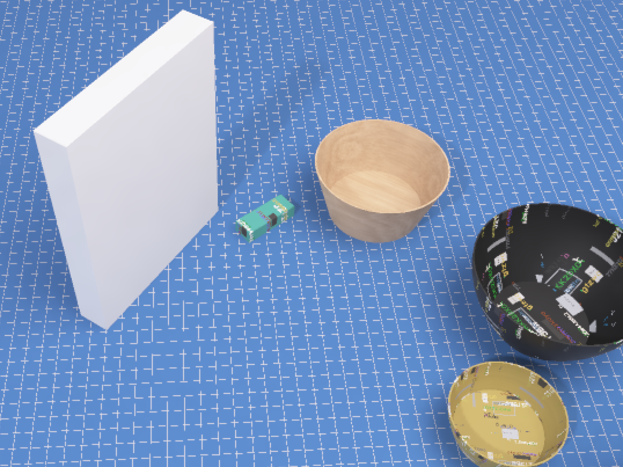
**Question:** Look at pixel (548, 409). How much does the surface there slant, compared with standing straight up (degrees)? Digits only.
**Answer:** 18

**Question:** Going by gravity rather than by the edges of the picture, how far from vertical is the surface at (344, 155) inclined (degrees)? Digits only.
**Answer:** 16

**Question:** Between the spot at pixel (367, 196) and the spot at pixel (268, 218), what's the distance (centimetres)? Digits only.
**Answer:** 10.3

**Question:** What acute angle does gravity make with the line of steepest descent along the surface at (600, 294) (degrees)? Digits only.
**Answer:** 32

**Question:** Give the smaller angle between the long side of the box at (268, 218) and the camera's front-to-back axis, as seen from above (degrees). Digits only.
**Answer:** 43

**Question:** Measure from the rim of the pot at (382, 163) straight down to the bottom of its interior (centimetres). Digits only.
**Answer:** 5.1

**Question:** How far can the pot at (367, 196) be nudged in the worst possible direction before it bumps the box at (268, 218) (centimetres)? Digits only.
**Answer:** 2.8

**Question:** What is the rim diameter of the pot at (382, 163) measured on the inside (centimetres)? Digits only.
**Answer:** 11.8

